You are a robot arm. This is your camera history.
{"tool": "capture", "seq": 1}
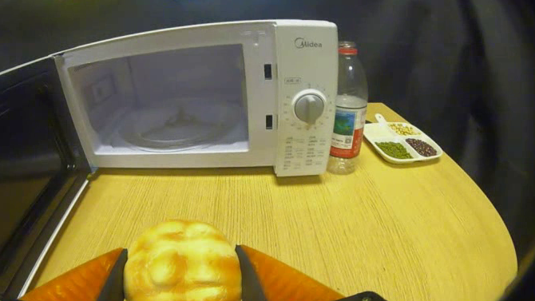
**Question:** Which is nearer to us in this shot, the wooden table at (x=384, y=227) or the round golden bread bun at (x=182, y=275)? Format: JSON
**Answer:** {"value": "round golden bread bun"}

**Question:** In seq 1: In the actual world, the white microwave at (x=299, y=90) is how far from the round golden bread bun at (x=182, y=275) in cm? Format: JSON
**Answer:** {"value_cm": 26.1}

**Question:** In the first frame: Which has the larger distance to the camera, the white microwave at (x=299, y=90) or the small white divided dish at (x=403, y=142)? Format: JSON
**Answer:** {"value": "small white divided dish"}

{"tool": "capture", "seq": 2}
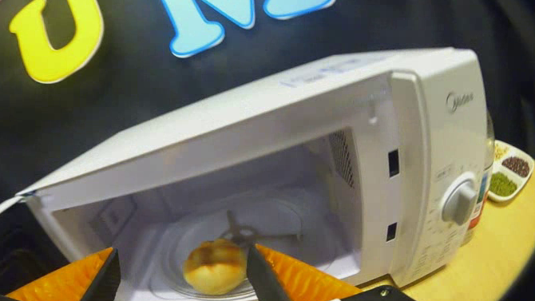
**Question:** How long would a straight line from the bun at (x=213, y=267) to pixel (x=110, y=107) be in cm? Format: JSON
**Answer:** {"value_cm": 45.7}

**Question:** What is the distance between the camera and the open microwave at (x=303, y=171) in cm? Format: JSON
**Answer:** {"value_cm": 41.5}

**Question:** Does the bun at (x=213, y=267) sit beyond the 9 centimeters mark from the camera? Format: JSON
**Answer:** {"value": true}

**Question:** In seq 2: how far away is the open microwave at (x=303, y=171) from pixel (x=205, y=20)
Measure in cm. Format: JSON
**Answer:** {"value_cm": 36.3}

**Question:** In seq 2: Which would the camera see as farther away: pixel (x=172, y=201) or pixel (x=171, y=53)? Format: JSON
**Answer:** {"value": "pixel (x=171, y=53)"}

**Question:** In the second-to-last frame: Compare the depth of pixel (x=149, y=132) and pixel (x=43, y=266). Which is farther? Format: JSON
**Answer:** {"value": "pixel (x=149, y=132)"}

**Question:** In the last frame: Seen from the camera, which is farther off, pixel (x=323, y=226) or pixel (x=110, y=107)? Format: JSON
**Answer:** {"value": "pixel (x=110, y=107)"}

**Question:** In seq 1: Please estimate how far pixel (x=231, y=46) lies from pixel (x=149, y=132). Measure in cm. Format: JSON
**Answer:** {"value_cm": 23.8}

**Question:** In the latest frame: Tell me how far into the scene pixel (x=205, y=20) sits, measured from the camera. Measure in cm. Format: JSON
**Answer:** {"value_cm": 43.7}

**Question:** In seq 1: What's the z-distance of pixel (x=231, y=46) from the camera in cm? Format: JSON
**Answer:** {"value_cm": 28.7}

